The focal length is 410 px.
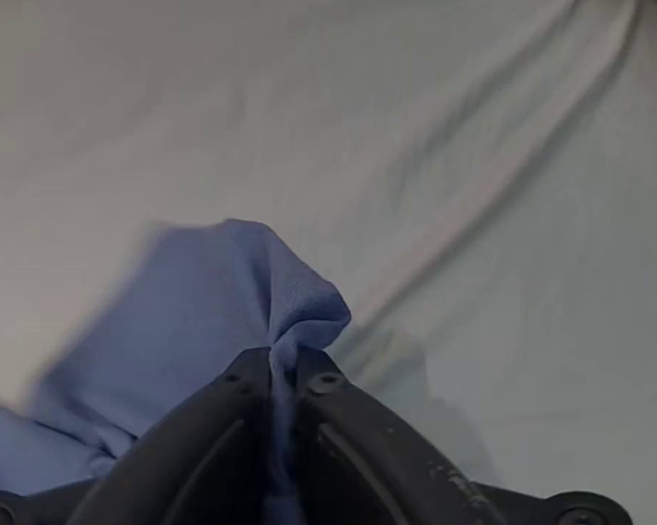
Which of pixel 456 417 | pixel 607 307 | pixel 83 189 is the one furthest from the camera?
pixel 83 189

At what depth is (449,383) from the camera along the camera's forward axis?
0.703 ft

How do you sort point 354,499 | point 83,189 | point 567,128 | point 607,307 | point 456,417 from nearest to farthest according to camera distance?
point 354,499 → point 456,417 → point 607,307 → point 83,189 → point 567,128

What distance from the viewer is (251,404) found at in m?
0.09

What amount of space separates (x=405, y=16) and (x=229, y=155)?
0.27 meters

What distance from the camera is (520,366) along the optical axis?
218 millimetres

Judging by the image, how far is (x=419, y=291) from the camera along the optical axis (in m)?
0.24

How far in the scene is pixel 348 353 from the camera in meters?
0.22

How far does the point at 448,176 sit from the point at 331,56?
0.17 m

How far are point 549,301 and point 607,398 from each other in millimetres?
72

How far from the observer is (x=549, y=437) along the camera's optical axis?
19.8cm

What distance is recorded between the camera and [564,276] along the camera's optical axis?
9.65 inches

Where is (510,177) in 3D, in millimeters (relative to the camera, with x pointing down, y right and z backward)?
(-58, 136, -283)

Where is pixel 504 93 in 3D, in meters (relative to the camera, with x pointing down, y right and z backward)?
(-0.146, 0.163, -0.332)

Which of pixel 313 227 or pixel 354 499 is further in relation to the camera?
pixel 313 227

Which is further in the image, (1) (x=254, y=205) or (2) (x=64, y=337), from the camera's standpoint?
(1) (x=254, y=205)

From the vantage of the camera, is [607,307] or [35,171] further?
[35,171]

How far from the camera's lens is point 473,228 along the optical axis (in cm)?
26.2

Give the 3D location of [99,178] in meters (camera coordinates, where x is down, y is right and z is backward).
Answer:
(-0.057, -0.171, -0.272)

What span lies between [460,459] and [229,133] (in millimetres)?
267

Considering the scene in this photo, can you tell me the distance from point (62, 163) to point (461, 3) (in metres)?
0.47

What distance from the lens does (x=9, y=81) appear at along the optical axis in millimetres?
336

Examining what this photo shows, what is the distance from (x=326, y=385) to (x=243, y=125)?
0.844 feet
